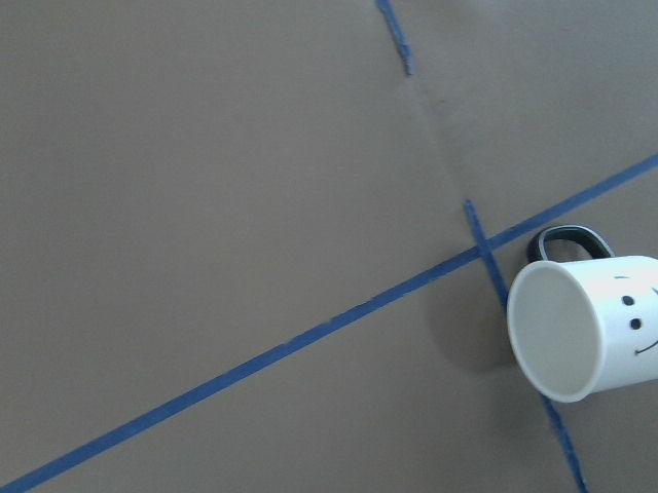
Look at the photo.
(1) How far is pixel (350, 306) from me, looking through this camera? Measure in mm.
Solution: 340 millimeters
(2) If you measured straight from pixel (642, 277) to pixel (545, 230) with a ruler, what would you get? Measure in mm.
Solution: 78 millimeters
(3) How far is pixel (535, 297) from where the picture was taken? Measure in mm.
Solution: 324 millimeters
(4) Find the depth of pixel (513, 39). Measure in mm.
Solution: 369 millimeters
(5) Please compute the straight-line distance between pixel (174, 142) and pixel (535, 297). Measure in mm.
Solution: 263 millimeters
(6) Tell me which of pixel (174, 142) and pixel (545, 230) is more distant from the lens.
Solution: pixel (545, 230)
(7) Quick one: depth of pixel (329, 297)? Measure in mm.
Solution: 337 millimeters
